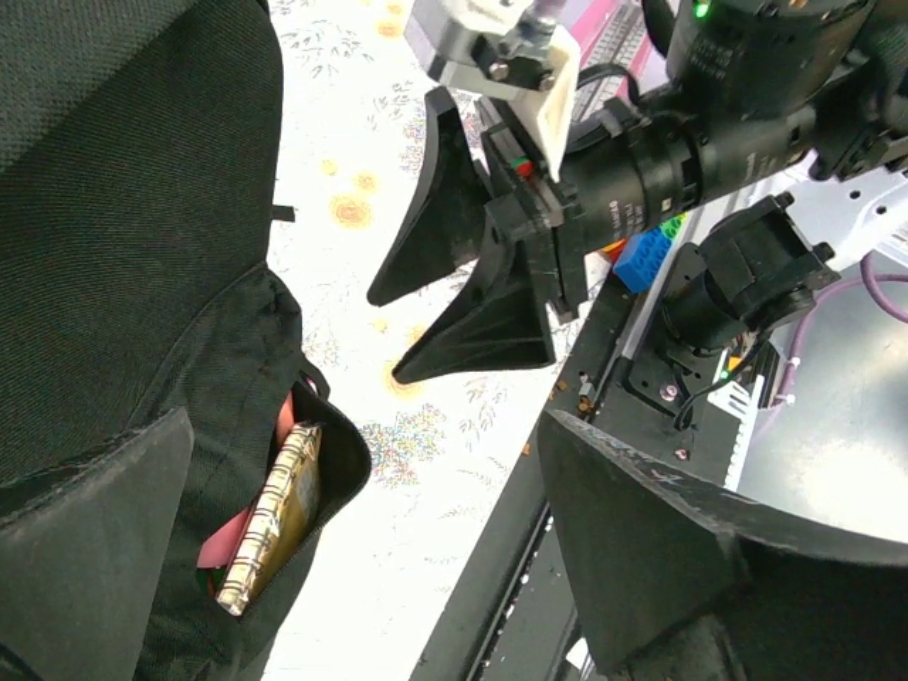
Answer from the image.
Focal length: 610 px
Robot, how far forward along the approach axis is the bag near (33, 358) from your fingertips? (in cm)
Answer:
About 3.4 cm.
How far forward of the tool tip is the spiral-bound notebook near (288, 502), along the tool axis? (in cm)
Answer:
About 6.1 cm.
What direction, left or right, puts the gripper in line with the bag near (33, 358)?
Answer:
Left.
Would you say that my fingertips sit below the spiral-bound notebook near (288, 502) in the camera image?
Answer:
No.
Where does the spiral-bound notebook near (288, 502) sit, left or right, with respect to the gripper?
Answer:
Left.
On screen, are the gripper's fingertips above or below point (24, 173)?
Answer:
Below.
